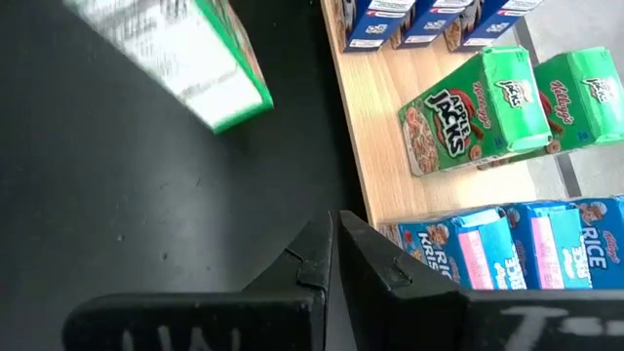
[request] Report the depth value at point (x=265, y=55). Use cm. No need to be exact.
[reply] 36
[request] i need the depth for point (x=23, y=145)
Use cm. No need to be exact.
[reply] 30
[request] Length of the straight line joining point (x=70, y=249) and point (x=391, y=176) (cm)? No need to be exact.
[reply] 32
